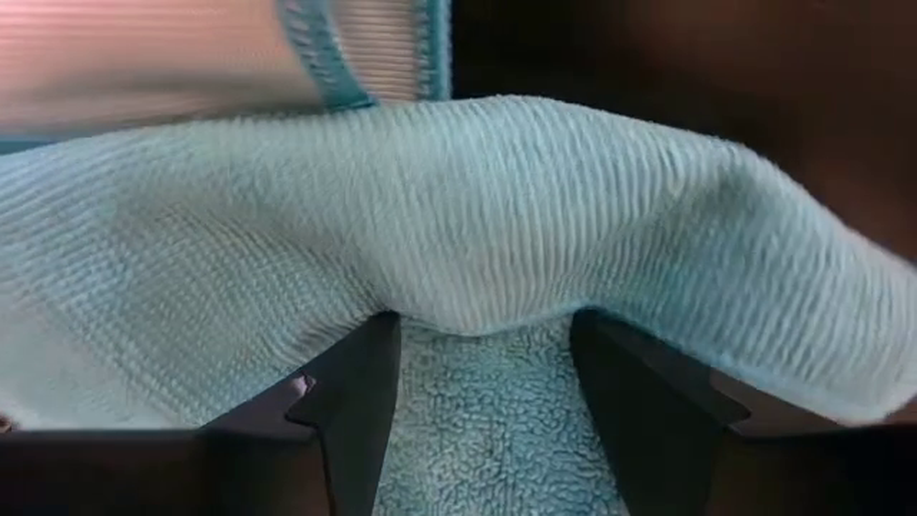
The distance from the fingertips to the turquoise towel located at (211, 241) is 0.066 m.
